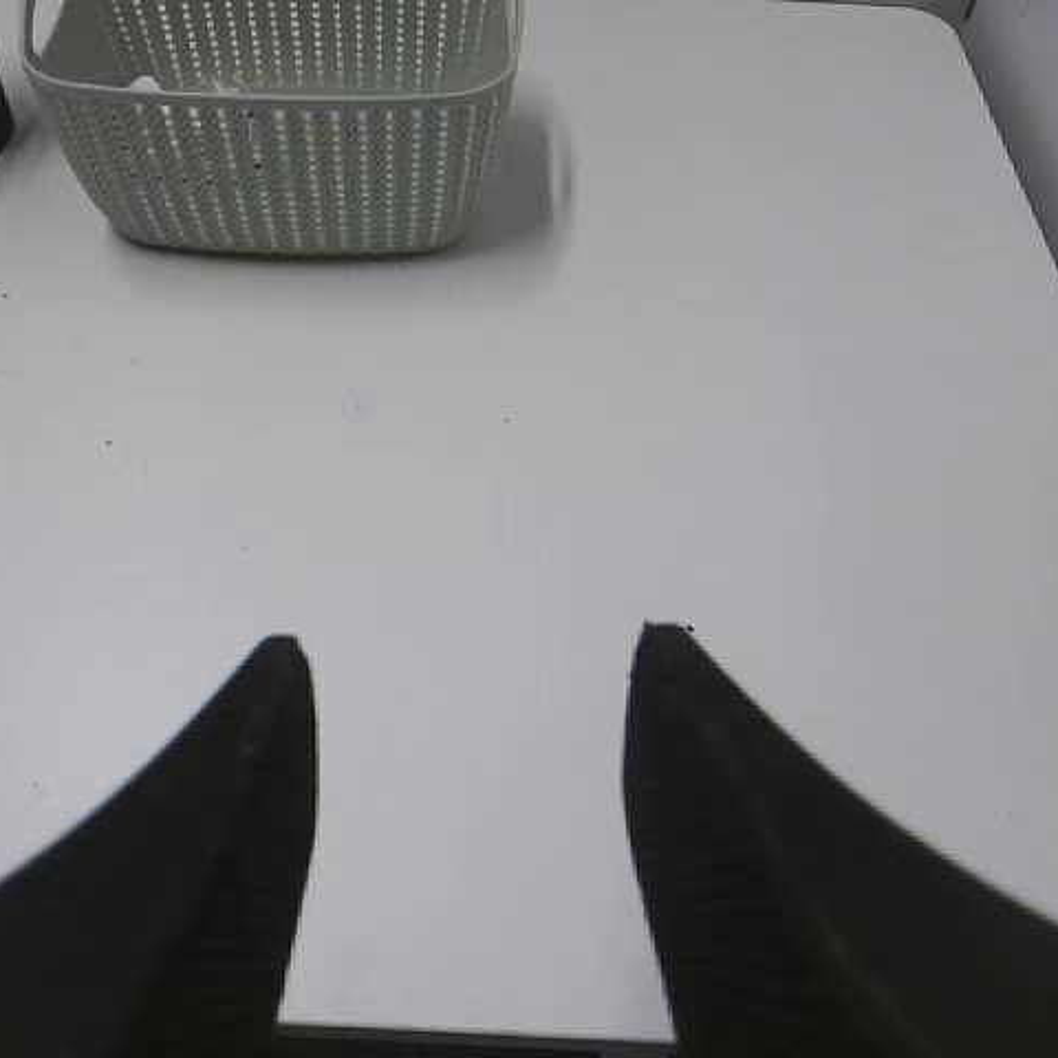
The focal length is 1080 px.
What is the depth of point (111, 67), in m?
0.525
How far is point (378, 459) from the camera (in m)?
0.427
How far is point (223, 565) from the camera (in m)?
0.395
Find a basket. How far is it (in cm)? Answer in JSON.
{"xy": [225, 126], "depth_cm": 43.1}
